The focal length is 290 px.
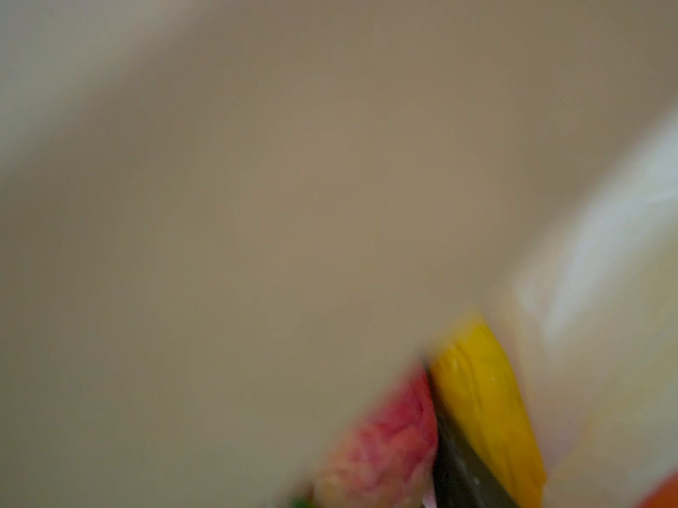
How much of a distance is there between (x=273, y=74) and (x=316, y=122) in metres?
0.035

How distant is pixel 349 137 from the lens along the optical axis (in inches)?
5.53

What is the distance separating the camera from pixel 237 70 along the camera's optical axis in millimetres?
154

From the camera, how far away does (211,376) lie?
122mm

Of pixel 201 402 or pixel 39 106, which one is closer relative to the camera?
pixel 201 402

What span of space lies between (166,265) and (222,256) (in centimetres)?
2.6

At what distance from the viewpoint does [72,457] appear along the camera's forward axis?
120mm

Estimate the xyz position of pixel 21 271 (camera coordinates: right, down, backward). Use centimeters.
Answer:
(-14.8, 0.8, -14.0)

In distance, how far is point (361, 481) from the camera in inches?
2.58

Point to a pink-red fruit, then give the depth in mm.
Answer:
(385, 439), 70 mm

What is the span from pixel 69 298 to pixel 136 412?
5.9 cm

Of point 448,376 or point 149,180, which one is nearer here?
point 448,376

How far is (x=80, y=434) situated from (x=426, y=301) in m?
0.156

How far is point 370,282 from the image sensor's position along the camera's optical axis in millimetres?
125

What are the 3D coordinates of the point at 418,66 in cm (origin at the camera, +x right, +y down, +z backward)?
(4.0, -8.7, -14.6)

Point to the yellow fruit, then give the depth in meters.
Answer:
(487, 396), 0.079 meters

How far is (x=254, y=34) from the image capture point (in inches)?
6.21

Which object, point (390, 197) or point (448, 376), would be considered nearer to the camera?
point (448, 376)

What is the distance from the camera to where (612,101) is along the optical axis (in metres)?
0.133
